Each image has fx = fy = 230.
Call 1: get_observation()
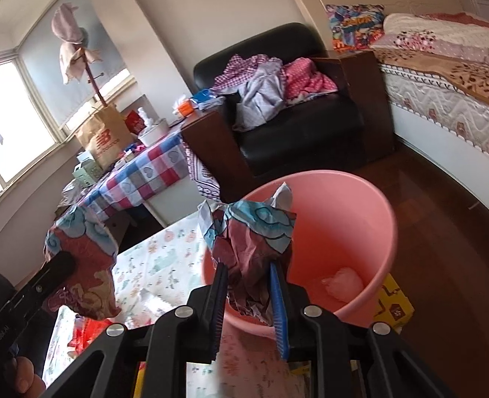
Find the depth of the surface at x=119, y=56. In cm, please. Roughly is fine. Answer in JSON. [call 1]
{"estimate_cm": 127}
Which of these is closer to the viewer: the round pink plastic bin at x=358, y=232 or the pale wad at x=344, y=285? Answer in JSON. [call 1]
{"estimate": "round pink plastic bin"}
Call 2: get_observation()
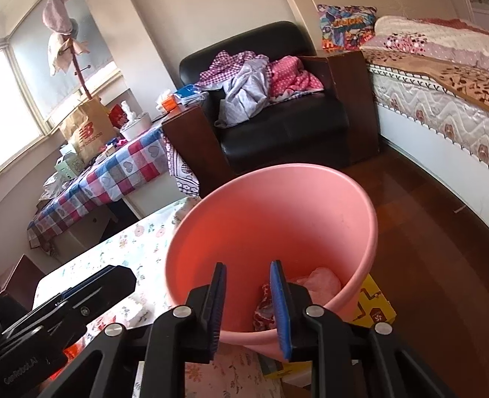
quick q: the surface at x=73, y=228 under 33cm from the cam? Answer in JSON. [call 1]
{"estimate": true}
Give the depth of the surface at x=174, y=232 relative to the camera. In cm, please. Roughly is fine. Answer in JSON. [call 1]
{"estimate_cm": 41}
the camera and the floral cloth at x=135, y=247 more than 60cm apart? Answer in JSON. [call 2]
{"estimate": false}
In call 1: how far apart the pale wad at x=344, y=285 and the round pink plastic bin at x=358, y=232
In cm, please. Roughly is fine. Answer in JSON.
{"estimate_cm": 11}
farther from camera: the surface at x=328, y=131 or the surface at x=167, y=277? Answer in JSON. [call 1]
{"estimate": "surface at x=328, y=131"}
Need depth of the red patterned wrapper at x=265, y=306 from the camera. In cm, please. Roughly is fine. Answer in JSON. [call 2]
{"estimate_cm": 33}
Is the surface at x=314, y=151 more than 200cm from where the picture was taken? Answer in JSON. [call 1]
{"estimate": false}
